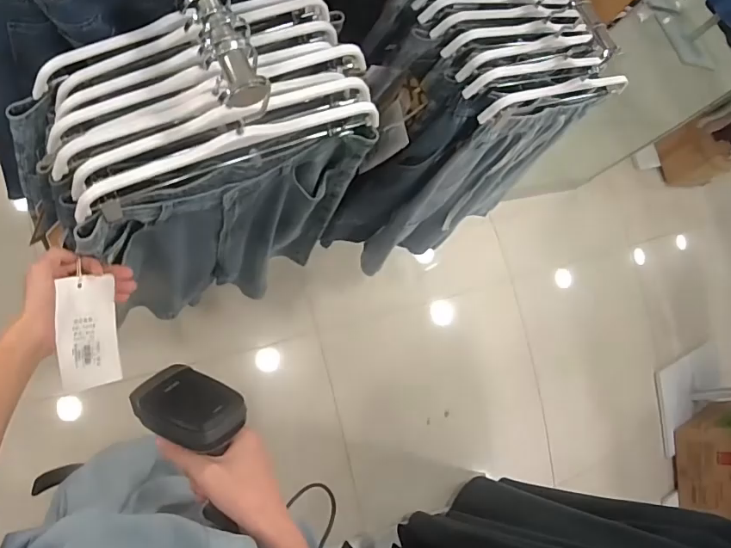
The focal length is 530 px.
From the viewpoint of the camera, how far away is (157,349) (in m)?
1.44

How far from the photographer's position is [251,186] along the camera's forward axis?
2.069 feet

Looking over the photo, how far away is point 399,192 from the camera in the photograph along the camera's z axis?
0.94m

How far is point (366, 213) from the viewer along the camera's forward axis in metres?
1.07

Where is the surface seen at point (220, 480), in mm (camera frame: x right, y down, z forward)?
(-113, 169, 399)

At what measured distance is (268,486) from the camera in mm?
417

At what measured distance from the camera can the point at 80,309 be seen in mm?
528

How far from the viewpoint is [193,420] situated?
1.304ft

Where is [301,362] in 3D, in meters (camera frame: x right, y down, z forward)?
(-0.198, 0.276, 1.641)

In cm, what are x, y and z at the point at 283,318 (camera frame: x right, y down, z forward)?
(-26.3, 14.3, 167.7)

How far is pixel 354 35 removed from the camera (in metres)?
0.79

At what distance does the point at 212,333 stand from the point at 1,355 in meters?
1.16

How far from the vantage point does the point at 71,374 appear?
507mm
